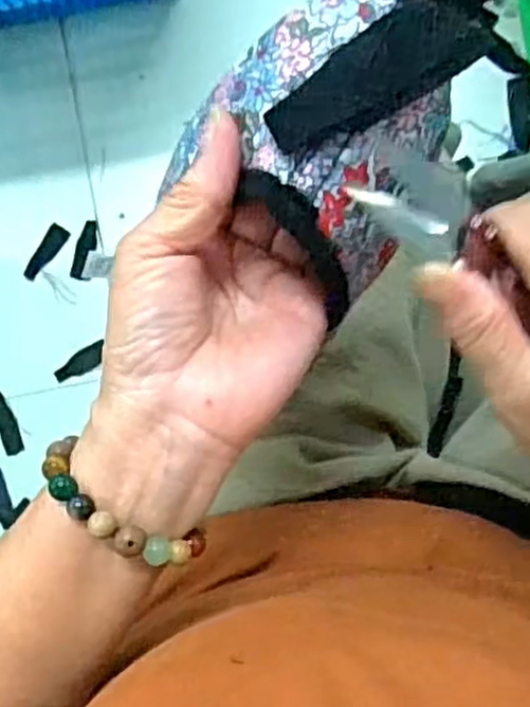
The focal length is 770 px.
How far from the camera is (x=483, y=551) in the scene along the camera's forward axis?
0.383 metres

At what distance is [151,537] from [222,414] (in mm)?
52

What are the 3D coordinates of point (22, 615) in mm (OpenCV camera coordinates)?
(-90, 97, 273)

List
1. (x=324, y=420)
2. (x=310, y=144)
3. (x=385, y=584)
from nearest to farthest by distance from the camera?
1. (x=310, y=144)
2. (x=385, y=584)
3. (x=324, y=420)

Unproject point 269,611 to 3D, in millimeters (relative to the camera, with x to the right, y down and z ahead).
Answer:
(2, 87, 252)

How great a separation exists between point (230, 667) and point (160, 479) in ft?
0.227

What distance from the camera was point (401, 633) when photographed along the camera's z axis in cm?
24.5

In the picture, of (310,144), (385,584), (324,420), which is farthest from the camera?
(324,420)

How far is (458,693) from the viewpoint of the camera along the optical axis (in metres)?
0.223

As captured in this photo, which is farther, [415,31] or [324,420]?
[324,420]

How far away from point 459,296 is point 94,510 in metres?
0.142

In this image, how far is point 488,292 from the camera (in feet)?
0.847

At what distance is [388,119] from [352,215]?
31mm

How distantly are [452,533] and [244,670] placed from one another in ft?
0.658

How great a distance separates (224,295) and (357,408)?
0.622 ft

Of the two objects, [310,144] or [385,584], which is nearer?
[310,144]

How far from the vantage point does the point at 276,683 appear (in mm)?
216

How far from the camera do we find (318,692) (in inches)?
8.44

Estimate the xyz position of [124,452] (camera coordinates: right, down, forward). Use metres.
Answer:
(-0.048, 0.034, 0.259)

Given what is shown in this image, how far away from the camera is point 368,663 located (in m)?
0.227

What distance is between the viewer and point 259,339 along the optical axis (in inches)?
10.71

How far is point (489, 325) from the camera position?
0.845 feet
